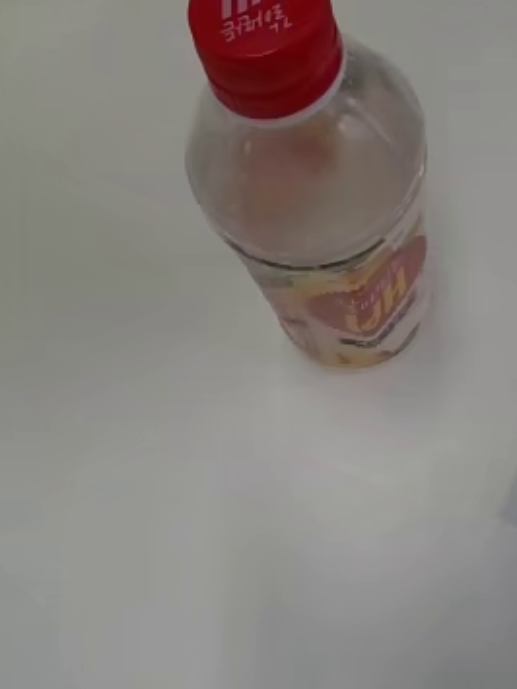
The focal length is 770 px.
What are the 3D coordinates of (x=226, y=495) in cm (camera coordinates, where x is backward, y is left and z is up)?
(-34.4, 1.4, -6.7)

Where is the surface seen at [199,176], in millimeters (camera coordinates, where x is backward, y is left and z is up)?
(-204, 16, 46)

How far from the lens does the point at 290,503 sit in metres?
0.337

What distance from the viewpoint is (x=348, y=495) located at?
33.2 centimetres

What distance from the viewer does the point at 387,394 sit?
13.35 inches

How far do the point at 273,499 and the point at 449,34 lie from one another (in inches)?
9.55

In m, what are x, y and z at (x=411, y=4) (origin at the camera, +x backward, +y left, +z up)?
(-0.382, -0.078, 0.174)

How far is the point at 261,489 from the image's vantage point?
1.118 ft

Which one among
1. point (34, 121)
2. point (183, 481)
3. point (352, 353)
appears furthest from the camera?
point (34, 121)

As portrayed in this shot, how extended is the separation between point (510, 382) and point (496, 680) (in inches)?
4.66

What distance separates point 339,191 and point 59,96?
27.5 cm

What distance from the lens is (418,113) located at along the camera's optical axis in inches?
8.10

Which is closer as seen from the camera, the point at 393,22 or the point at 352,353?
the point at 352,353

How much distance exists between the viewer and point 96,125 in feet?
1.329

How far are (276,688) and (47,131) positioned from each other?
299mm

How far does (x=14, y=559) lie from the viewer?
358mm

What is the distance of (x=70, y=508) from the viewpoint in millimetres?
357

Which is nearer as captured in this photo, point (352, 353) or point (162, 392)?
point (352, 353)

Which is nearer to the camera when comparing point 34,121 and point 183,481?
point 183,481

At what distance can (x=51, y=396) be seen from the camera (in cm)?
37.3

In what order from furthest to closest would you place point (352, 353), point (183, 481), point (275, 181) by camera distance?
point (183, 481) > point (352, 353) > point (275, 181)

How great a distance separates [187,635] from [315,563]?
6.3 cm

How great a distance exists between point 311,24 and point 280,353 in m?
0.214
